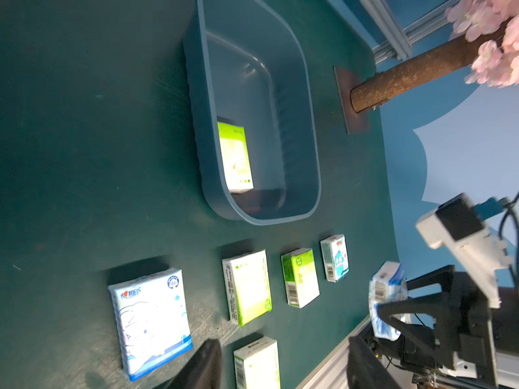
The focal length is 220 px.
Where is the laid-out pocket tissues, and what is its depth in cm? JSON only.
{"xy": [150, 319], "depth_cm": 18.5}
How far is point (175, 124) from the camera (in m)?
0.236
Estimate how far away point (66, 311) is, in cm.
16.8
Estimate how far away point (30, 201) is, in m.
0.159
